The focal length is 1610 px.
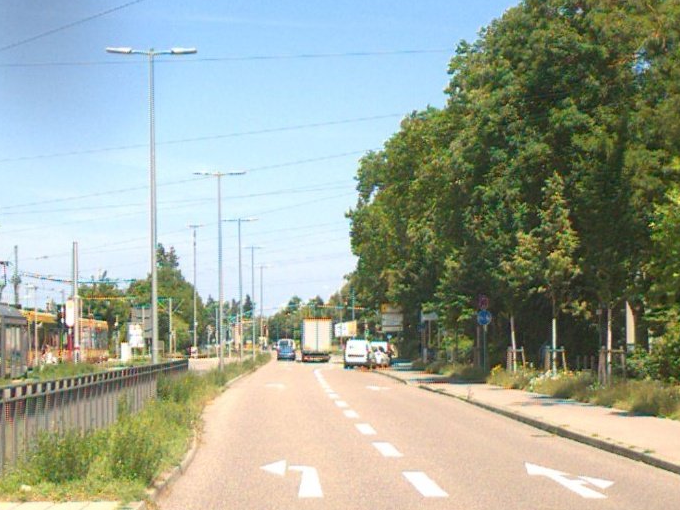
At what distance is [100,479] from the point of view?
15696mm

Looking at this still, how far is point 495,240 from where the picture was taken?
59200mm

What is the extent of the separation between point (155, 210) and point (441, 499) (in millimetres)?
26906

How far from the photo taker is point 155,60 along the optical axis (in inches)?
1660

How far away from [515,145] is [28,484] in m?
45.9

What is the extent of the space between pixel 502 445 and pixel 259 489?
342 inches

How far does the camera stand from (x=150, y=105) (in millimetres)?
41836

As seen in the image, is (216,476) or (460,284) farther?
(460,284)

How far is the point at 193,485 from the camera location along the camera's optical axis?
17195 mm

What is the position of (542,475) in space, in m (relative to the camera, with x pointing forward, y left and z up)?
(18.74, -2.36, -2.45)

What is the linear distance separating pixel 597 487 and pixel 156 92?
26552mm

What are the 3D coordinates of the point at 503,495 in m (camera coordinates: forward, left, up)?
(16.29, -1.66, -2.32)

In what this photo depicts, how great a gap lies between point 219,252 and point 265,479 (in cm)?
5345

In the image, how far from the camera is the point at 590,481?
59.6 feet

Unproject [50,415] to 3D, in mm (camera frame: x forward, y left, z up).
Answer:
(18774, 3384, -1781)

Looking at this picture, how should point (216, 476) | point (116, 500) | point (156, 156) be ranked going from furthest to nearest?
point (156, 156)
point (216, 476)
point (116, 500)

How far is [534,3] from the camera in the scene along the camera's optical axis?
206ft

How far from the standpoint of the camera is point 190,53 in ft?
137

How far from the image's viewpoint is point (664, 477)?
18.6 meters

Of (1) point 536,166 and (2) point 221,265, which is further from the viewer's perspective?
(2) point 221,265

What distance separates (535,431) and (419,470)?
9.85 m

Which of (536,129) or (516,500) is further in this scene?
(536,129)

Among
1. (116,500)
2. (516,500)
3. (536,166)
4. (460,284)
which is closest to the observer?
(116,500)
